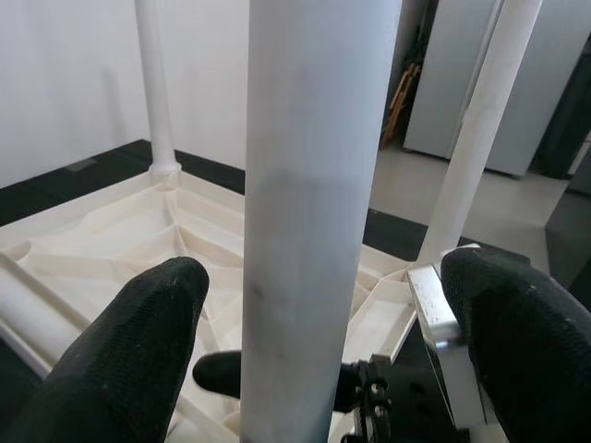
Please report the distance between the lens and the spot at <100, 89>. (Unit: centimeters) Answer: ~68.2 cm
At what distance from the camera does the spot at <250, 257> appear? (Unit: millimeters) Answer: ~101 mm
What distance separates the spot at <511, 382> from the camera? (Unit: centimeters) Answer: ~7.0 cm
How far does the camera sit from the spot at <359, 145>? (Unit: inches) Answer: ~3.5 in
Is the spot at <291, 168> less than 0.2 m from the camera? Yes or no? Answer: yes
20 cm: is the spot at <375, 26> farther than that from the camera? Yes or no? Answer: no
